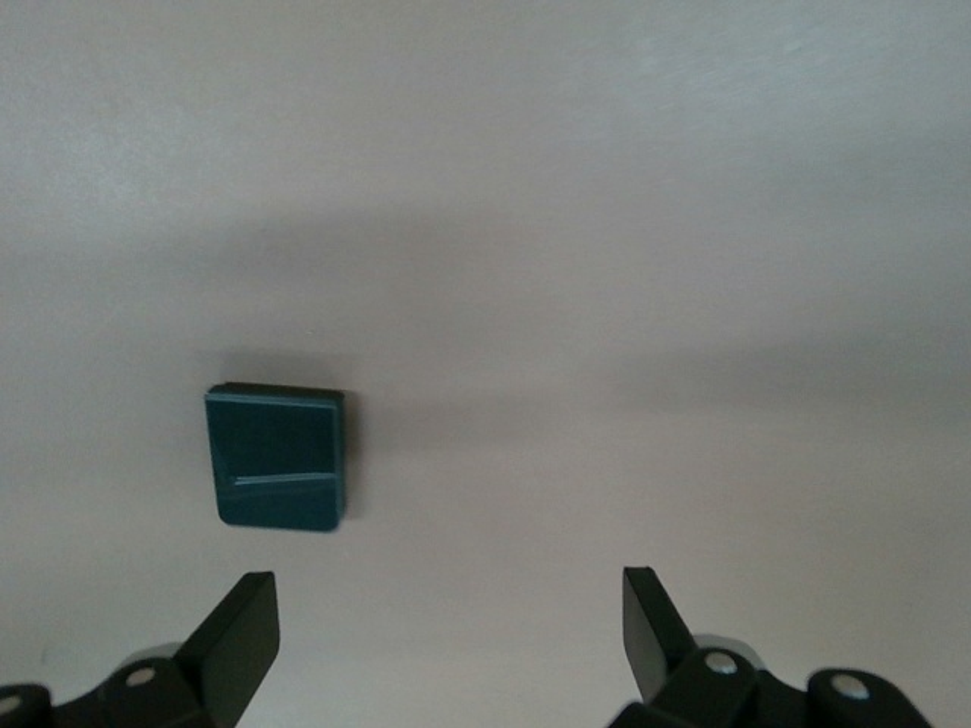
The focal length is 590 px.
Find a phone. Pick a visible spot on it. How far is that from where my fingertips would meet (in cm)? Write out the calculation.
Where the fingertips would meet: at (450, 580), depth ≈ 16.4 cm
Phone: at (276, 460), depth ≈ 31.5 cm
Ahead = object depth − fingertip depth = 31.5 − 16.4 = 15.1 cm
Right of the fingertips ≈ -10.3 cm
Down from the fingertips ≈ -0.9 cm
Distance = √(ahead² + right² + down²) = √(15.1² + (-10.3)² + (-0.9)²) = 18.3 cm
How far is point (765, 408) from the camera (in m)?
0.316
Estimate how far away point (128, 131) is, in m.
0.280
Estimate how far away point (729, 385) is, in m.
0.313
